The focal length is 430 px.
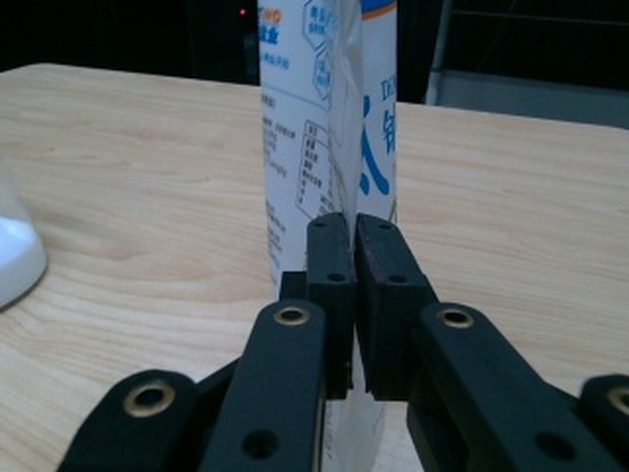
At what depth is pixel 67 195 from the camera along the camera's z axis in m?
0.318

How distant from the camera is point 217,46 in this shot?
1.496 meters

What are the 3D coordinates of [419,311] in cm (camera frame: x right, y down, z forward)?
(1.9, 1.4, 7.6)

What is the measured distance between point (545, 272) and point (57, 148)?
1.339ft

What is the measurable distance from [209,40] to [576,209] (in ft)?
4.768

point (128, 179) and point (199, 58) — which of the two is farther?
point (199, 58)

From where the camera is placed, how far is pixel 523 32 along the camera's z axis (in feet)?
4.578

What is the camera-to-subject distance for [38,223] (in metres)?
0.289

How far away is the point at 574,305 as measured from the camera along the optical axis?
221 mm

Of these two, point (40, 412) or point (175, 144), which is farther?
point (175, 144)

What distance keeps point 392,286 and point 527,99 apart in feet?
5.304

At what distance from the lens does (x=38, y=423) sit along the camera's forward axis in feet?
0.556

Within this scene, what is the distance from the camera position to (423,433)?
7.1 cm

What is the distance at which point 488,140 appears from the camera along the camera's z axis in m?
0.395

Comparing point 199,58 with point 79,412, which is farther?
point 199,58

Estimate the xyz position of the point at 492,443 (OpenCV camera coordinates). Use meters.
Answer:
(0.021, 0.024, 0.049)

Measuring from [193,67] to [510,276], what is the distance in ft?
4.974
